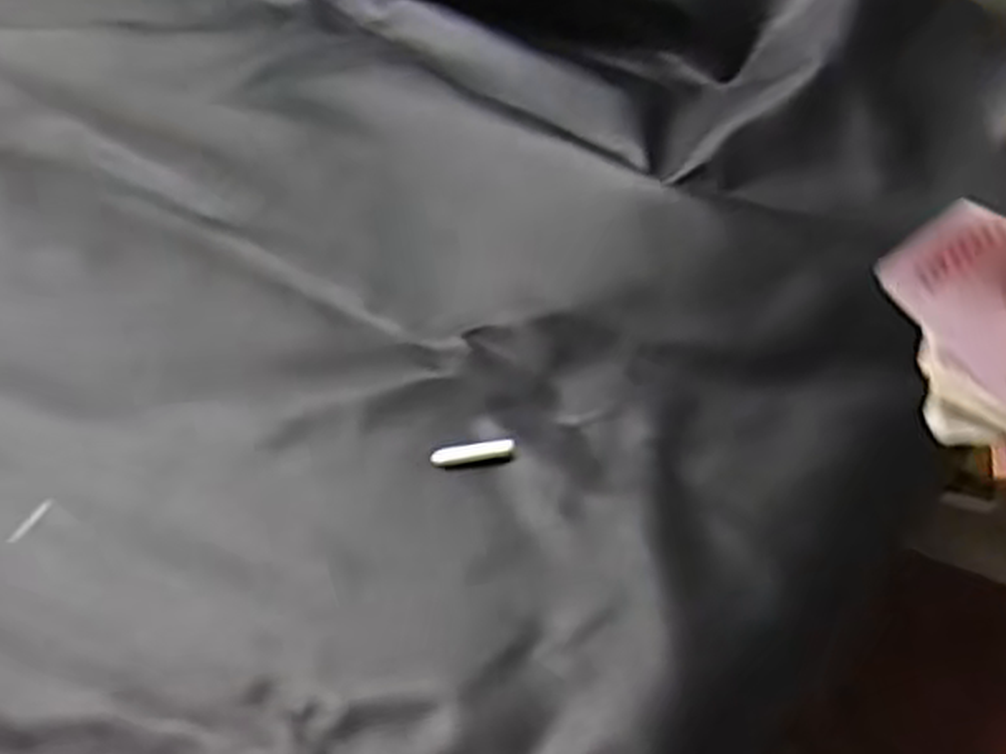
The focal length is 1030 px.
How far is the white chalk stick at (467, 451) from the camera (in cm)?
59.6
